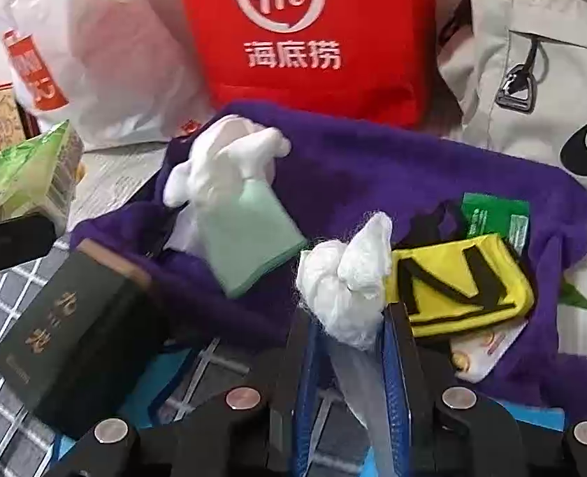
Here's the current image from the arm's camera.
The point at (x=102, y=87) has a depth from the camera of 0.394 metres.
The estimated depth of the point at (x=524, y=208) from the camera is 0.304 metres.
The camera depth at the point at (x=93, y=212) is 0.415 metres.
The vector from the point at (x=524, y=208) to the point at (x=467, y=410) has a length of 0.280 metres.
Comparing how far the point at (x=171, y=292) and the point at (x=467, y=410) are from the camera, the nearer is the point at (x=467, y=410).
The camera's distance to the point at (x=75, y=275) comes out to 0.270 metres.
